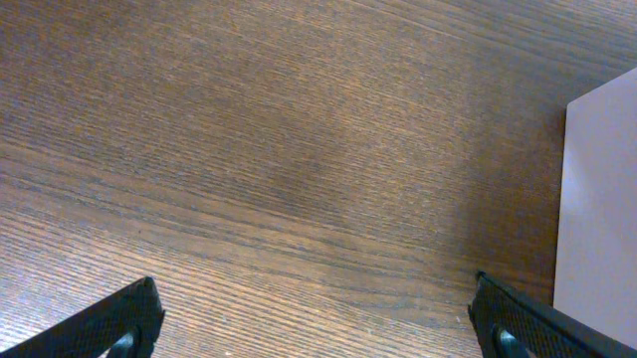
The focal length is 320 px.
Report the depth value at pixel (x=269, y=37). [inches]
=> 8 inches.
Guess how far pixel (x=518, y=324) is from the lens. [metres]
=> 0.07 metres.
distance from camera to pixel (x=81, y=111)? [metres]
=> 0.17 metres.
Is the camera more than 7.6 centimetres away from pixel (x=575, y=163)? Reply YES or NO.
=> YES.
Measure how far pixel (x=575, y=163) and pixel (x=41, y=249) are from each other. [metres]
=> 0.28 metres.
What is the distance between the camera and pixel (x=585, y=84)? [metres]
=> 0.20 metres.
